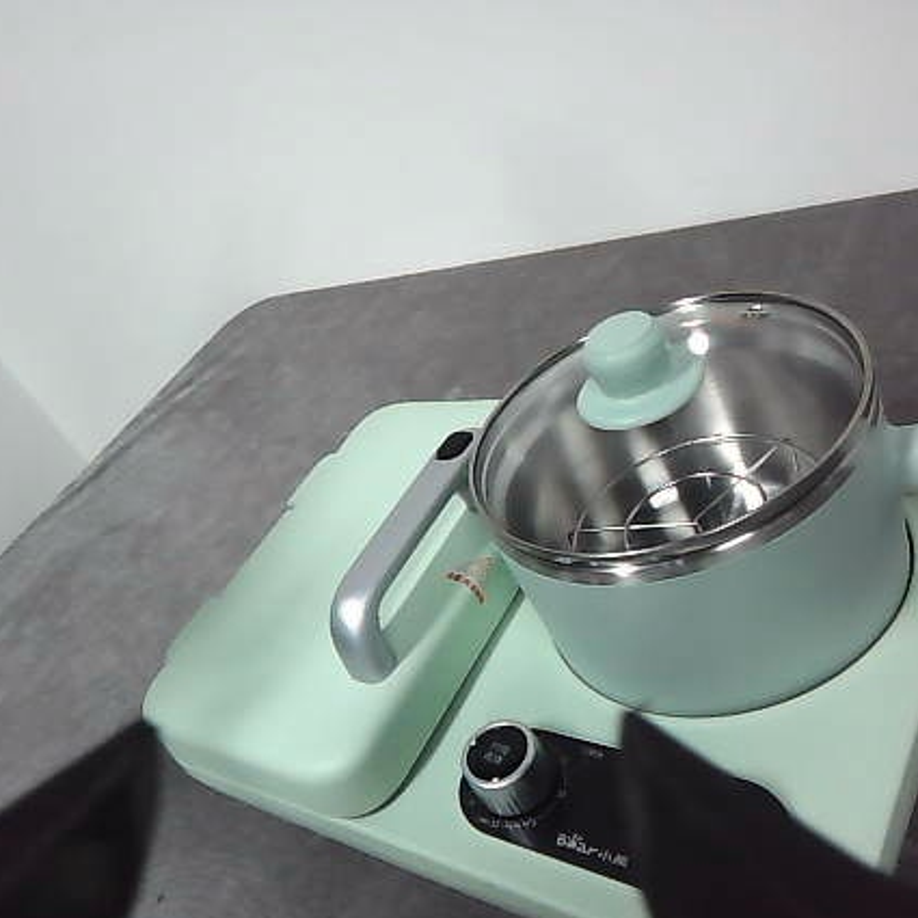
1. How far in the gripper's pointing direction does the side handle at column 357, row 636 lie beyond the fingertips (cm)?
Roughly 27.4 cm.
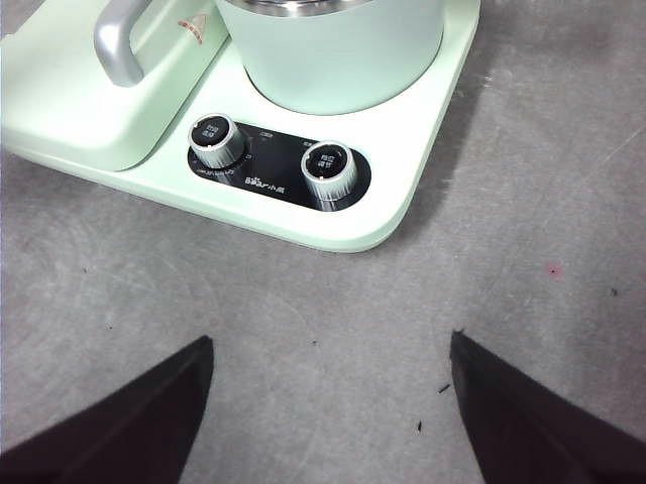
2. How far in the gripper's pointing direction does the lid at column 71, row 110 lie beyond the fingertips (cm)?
Roughly 22.7 cm.
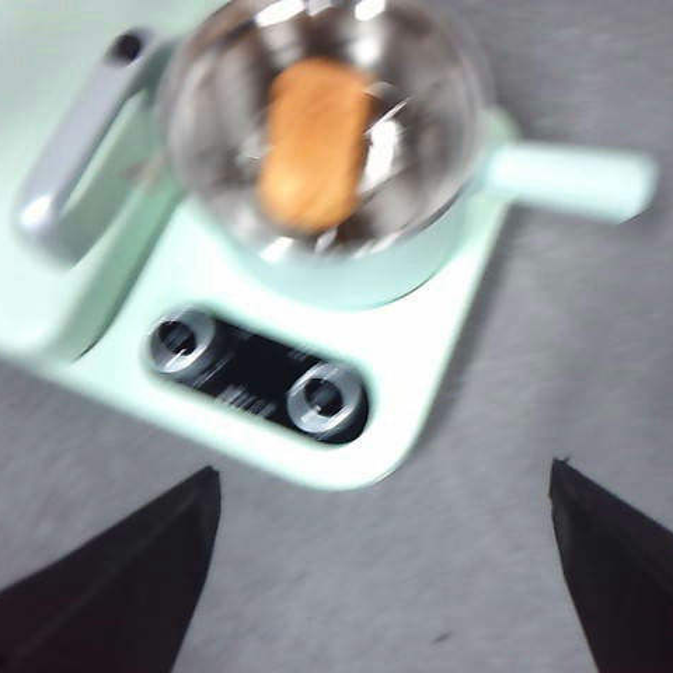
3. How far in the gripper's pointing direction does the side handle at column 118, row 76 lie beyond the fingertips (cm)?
Roughly 24.5 cm.
